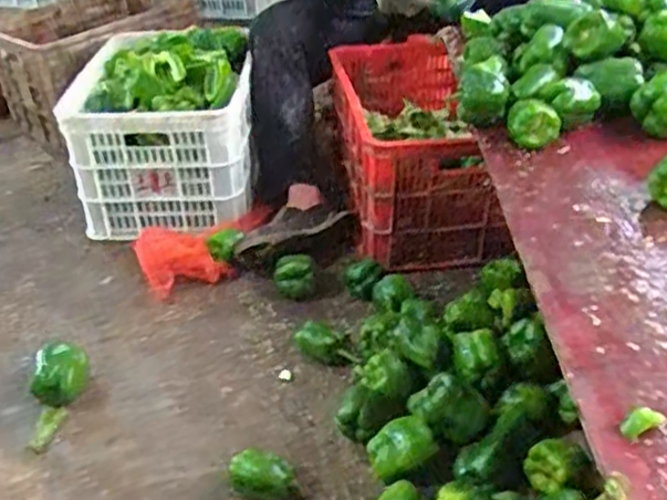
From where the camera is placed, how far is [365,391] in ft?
3.366

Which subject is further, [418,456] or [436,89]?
[436,89]

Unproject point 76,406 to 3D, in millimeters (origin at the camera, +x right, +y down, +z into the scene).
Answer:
(-364, 222, 1012)

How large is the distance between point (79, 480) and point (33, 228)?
52.6 centimetres

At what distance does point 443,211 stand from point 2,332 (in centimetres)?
73.2

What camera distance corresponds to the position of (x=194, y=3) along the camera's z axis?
152.4 cm

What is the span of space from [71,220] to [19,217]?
10.0cm

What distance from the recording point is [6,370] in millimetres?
1057

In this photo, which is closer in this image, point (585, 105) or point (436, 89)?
point (585, 105)

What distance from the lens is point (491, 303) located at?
109.3 centimetres

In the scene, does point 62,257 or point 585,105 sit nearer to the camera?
point 585,105

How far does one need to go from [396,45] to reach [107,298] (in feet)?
2.348

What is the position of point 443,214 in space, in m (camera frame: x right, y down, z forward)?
(0.183, -0.060, 1.215)

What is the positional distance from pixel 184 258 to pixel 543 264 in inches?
24.56

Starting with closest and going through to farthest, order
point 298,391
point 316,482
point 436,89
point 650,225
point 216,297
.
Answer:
point 650,225
point 316,482
point 298,391
point 216,297
point 436,89

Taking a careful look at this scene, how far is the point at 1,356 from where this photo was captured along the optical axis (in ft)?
3.531

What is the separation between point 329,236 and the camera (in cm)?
124.6

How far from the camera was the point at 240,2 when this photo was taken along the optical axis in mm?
1611

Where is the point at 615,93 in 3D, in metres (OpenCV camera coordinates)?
(0.399, -0.222, 1.037)

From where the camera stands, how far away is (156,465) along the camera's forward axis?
0.957 m

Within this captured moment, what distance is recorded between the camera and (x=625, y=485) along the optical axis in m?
0.557

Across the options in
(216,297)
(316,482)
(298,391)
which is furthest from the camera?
(216,297)

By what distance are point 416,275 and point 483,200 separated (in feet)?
0.559
